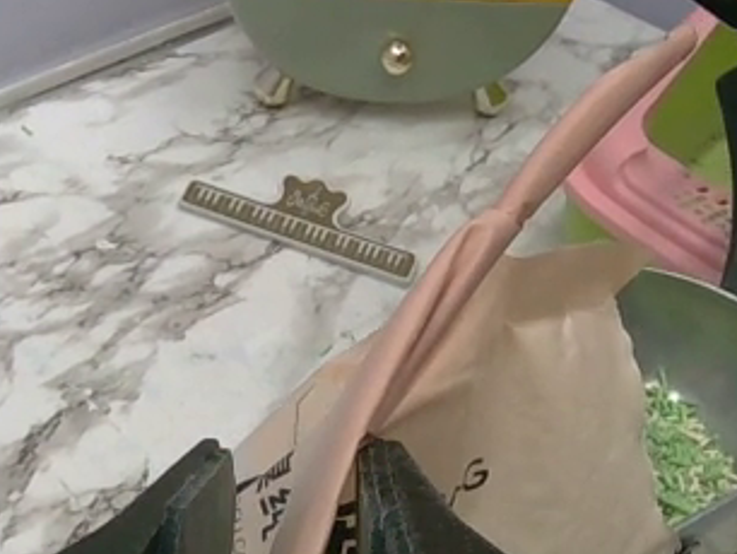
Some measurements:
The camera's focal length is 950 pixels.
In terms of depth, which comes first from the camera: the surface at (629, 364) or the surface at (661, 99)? surface at (629, 364)
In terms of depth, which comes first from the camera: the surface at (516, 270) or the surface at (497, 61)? surface at (516, 270)
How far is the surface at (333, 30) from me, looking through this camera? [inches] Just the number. 23.8
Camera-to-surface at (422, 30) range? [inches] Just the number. 24.0
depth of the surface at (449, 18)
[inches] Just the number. 23.9
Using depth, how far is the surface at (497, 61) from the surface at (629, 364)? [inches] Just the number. 18.2
